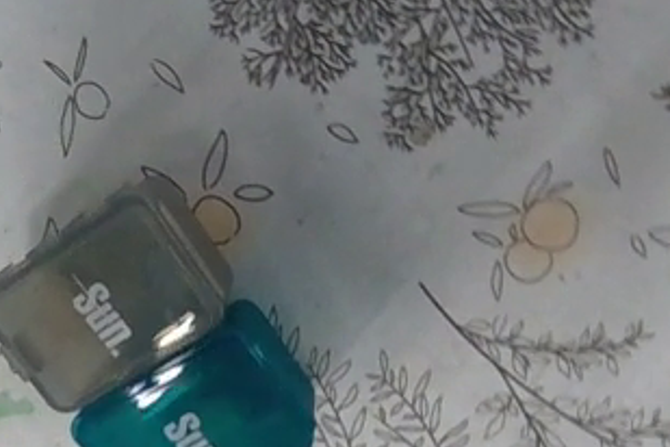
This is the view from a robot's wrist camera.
Tell me the width of the pill box at <102, 307> in the real world. (in inches) Roughly is fine. Say it as you would aloud.
one inch
Guess how far the pill box at <102, 307> is from the lens. (in inches) Roughly is fine. Say it as you would aloud.
six inches
